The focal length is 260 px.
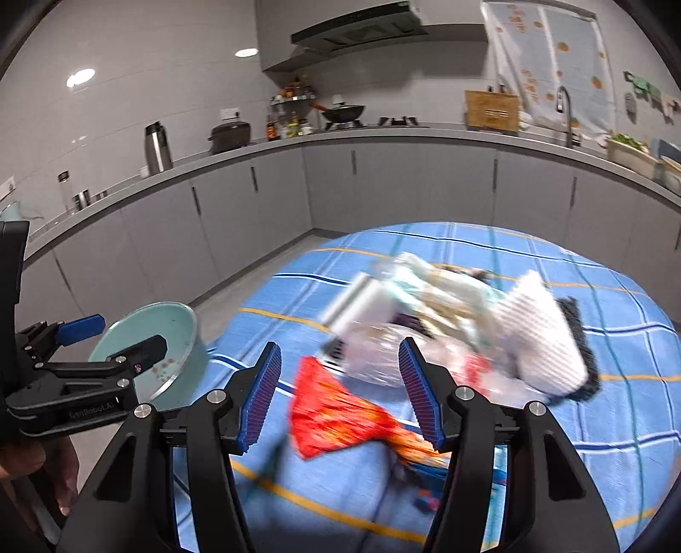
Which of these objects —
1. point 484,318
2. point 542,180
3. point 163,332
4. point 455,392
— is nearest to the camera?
point 455,392

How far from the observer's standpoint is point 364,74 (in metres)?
1.610

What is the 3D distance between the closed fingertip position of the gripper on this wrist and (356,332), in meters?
0.059

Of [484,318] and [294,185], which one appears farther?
[294,185]

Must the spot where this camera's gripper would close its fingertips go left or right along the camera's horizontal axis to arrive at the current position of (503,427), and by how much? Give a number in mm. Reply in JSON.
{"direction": "right", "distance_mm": 50}

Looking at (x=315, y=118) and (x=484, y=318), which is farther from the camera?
(x=315, y=118)

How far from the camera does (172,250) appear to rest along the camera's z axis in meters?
1.136

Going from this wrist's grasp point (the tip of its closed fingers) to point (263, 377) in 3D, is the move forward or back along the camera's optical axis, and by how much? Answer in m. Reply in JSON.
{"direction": "back", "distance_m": 0.037}

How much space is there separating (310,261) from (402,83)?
188.0 centimetres

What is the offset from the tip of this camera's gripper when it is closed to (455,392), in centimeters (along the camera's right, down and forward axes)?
(3.7, 0.0, -5.6)

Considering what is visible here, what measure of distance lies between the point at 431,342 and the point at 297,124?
6.597 ft

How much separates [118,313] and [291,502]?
131.6 centimetres

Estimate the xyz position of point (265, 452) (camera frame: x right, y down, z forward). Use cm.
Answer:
(-5.0, 12.1, 15.0)

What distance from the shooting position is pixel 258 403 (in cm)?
8.2

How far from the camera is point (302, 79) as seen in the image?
1.826 meters

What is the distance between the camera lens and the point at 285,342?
0.249 metres

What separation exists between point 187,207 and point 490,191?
153.0 centimetres

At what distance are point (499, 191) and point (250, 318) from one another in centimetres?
130.3

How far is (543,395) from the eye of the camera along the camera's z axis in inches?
5.63

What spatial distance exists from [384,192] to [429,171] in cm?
31.9

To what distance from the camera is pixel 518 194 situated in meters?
1.024

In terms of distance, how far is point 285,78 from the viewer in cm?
191.2

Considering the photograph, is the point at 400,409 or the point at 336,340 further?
the point at 336,340

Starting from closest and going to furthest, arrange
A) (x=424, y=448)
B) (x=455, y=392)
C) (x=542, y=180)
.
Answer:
(x=455, y=392), (x=424, y=448), (x=542, y=180)

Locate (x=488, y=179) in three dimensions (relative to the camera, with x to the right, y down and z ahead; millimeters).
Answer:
(758, -498, 1088)

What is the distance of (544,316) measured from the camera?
13.9 centimetres

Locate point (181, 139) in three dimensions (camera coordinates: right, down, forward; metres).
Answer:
(-1.096, -0.989, 1.431)
